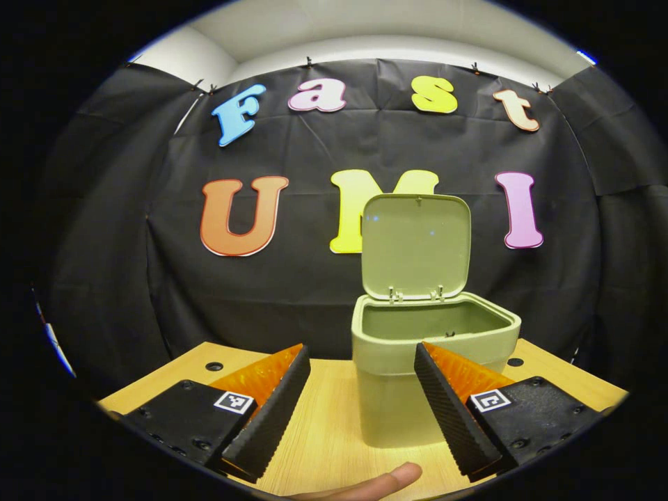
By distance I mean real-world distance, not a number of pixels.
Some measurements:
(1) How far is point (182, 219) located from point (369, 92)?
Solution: Roughly 84.3 centimeters in a straight line.
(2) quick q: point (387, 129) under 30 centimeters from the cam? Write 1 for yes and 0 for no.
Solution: 0
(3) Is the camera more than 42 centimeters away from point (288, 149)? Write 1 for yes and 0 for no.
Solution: 1
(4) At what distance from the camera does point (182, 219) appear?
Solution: Looks like 62.8 centimeters.
